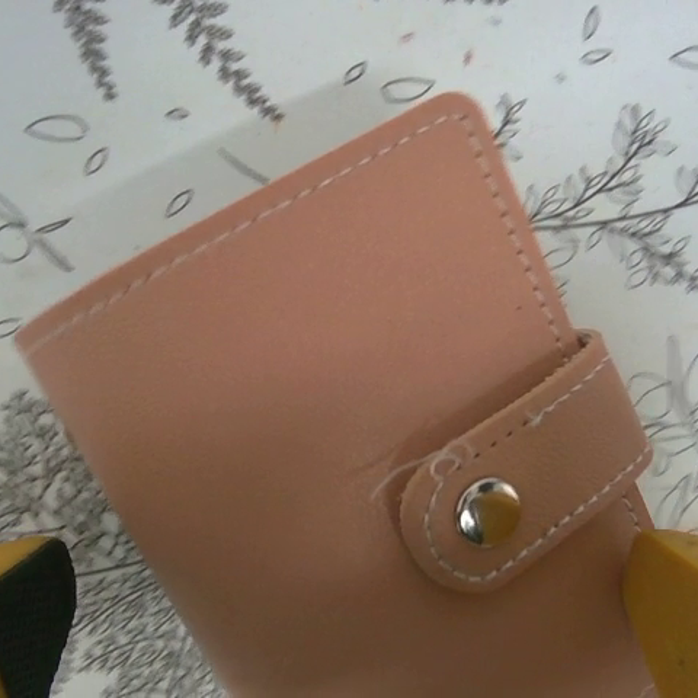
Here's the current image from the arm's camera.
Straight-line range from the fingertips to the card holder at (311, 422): 29 mm.
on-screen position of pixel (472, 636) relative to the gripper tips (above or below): Below.
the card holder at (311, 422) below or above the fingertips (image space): Above.
